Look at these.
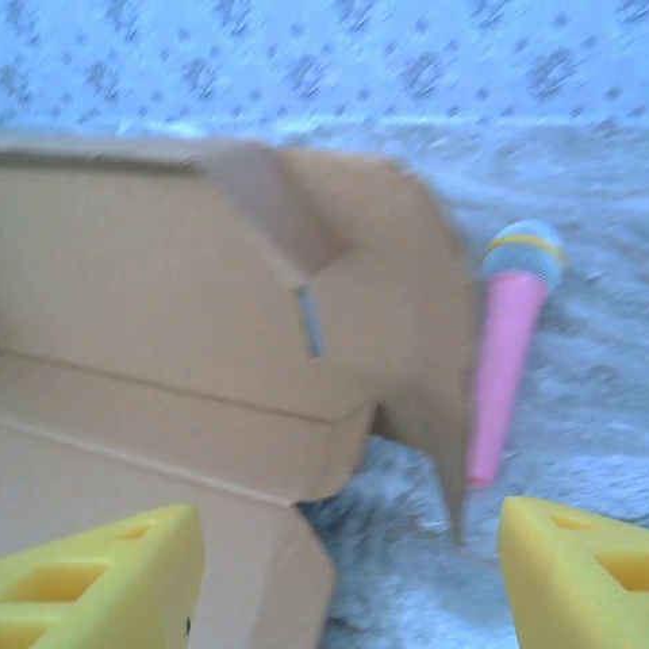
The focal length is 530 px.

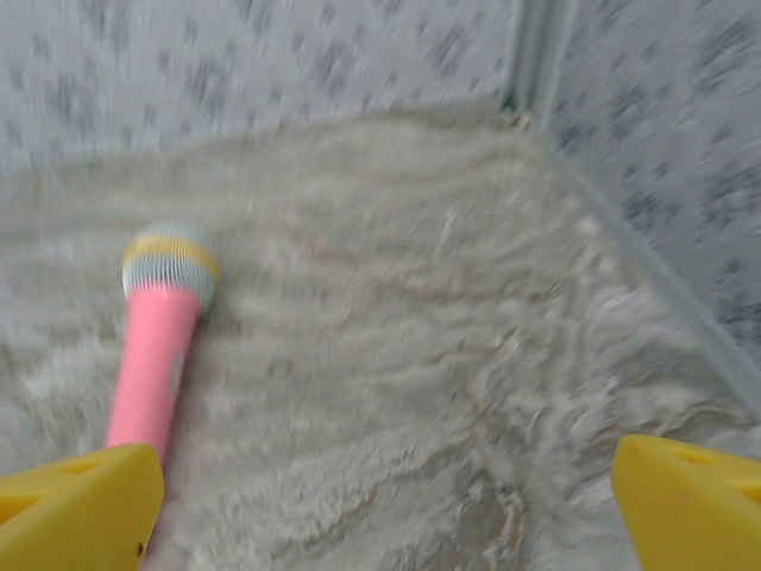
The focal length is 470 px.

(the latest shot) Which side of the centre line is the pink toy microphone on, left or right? left
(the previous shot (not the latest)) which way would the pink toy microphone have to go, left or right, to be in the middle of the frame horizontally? left
